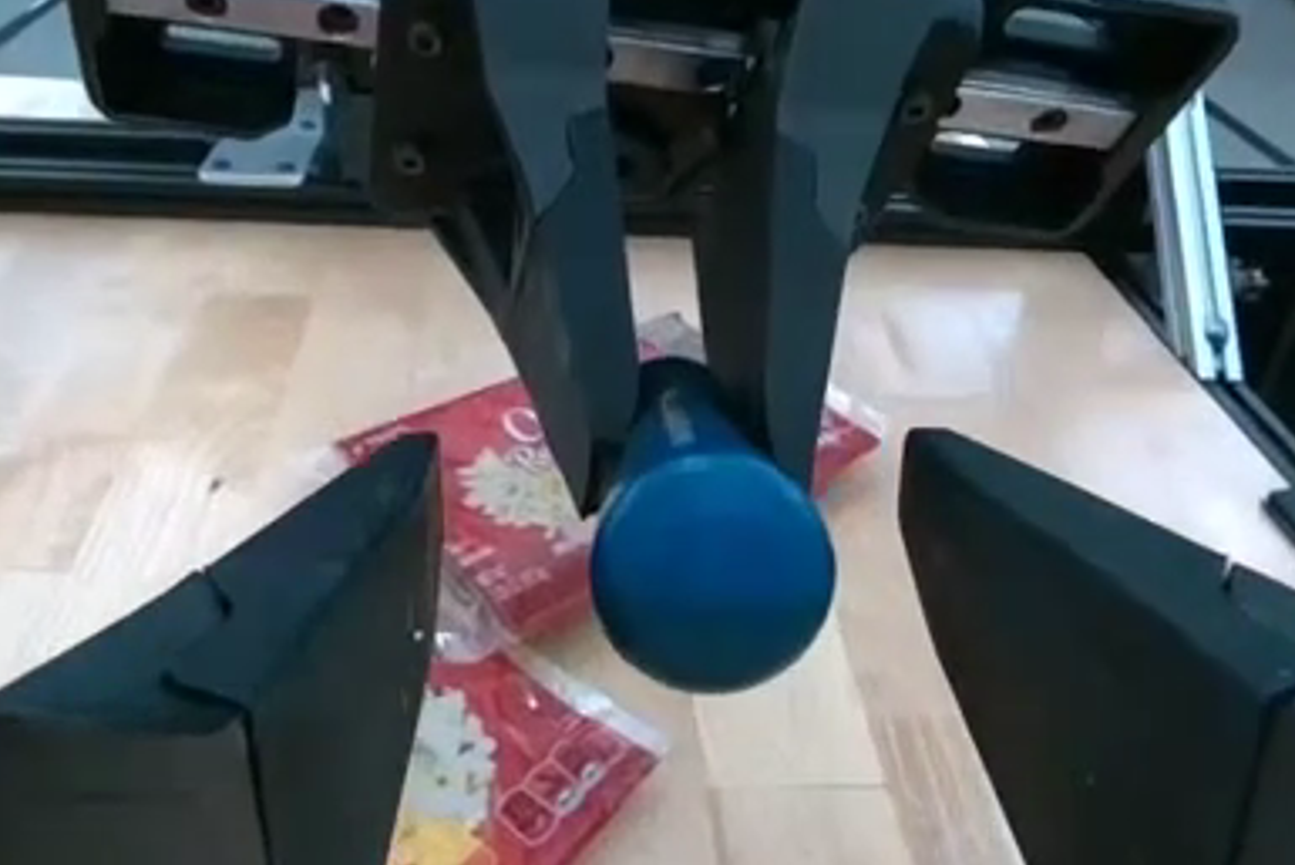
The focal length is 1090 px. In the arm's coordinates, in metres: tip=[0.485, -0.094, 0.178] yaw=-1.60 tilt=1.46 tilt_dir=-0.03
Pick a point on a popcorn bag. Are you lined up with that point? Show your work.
Popcorn bag: at (516, 533)
Spot straight below the gripper: (667, 468)
Error right in the image ≈ -0.017 m
Error up in the image ≈ 0.172 m (measured parallel to the ground, though from here the point appears below the landing spot)
Image right, in the arm's axes = (cos(yaw), sin(yaw)) = (cos(-1.60), sin(-1.60)) = (-0.029, -1.000)
Image up, in the arm's axes = (-sin(yaw), cos(yaw)) = (1.000, -0.029)
Move = error right × image right + error up × image up = -0.017 × (-0.029, -1.000) + 0.172 × (1.000, -0.029) = (0.172, 0.012) m
New position = tip + move = (0.485, -0.094) + (0.172, 0.012) = (0.657, -0.082) m
Distance to move = √(0.172² + 0.012²) = 0.172 m
Lined up (within 0.02 m)? 0.172 ≥ 0.02, so no
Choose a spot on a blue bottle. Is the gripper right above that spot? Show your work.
Blue bottle: at (711, 557)
Spot straight below the gripper: (667, 468)
Error right in the image ≈ 0.001 m
Error up in the image ≈ -0.022 m
Image right, in the arm's axes = (cos(yaw), sin(yaw)) = (cos(-1.60), sin(-1.60)) = (-0.029, -1.000)
Image up, in the arm's axes = (-sin(yaw), cos(yaw)) = (1.000, -0.029)
Move = error right × image right + error up × image up = 0.001 × (-0.029, -1.000) + (-0.022) × (1.000, -0.029) = (-0.022, 0.000) m
New position = tip + move = (0.485, -0.094) + (-0.022, 0.000) = (0.463, -0.094) m
Distance to move = √((-0.022)² + 0.000²) = 0.022 m
Lined up (within 0.02 m)? 0.022 ≥ 0.02, so no
